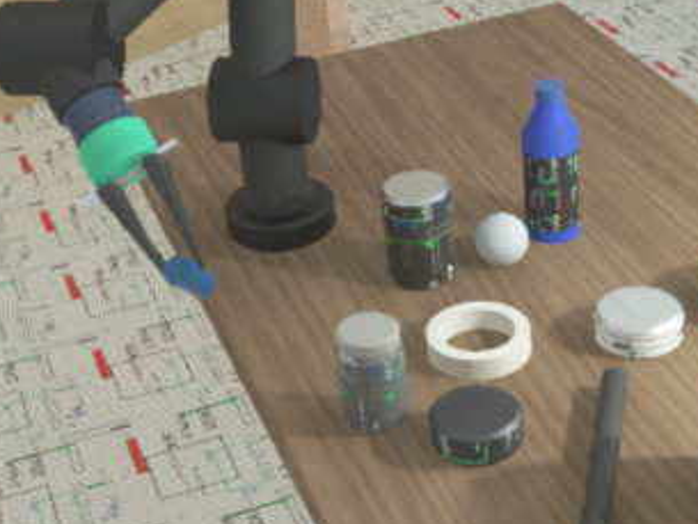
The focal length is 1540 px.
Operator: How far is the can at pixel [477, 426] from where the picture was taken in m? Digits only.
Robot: 1.37
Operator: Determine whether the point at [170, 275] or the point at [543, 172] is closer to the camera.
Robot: point at [170, 275]
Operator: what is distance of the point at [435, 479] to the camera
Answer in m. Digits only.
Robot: 1.37
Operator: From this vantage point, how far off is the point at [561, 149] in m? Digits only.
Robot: 1.64
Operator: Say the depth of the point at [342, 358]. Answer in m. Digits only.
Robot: 1.40
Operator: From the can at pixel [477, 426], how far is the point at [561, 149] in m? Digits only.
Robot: 0.39
